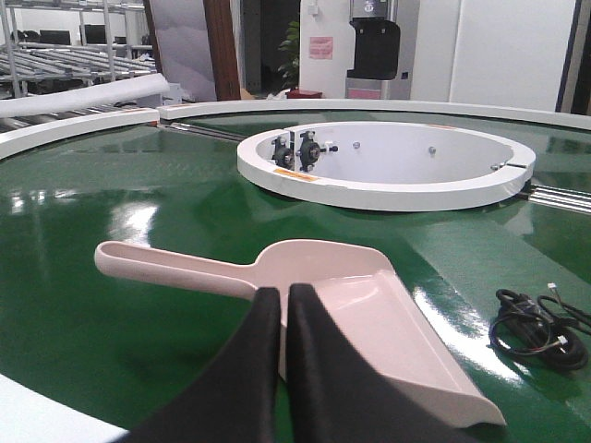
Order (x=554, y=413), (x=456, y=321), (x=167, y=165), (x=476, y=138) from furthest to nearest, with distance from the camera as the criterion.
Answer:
(x=476, y=138)
(x=167, y=165)
(x=456, y=321)
(x=554, y=413)

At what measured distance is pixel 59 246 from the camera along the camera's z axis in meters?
0.570

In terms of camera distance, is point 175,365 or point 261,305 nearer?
point 261,305

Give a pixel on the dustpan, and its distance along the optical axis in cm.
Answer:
[369,305], 44.3 cm

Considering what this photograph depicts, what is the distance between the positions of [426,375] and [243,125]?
1136 mm

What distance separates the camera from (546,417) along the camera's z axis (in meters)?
0.320

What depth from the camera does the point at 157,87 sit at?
72.56 inches

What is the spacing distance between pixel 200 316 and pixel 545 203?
601 millimetres

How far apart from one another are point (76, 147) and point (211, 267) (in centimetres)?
85.7

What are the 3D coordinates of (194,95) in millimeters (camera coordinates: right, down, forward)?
(-423, -513, 2206)

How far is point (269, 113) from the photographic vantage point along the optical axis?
165.7cm

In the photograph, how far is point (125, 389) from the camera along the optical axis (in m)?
0.340

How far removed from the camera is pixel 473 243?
591 mm

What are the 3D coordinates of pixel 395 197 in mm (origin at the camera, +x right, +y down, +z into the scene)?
(168, -5, 676)

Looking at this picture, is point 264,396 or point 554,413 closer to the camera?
point 264,396

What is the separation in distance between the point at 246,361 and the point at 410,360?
12.87 inches

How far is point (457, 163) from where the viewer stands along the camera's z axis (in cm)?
112.7

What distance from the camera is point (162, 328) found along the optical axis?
412 mm
